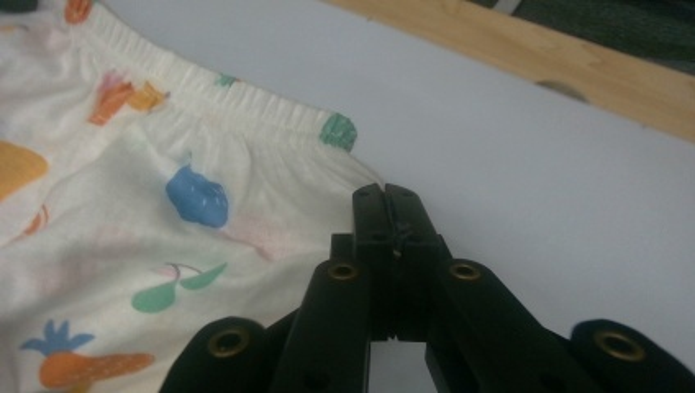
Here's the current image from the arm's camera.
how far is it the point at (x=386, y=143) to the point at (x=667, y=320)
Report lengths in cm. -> 16 cm
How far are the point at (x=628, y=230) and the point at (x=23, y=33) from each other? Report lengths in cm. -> 40 cm
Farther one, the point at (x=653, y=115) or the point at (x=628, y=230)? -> the point at (x=653, y=115)
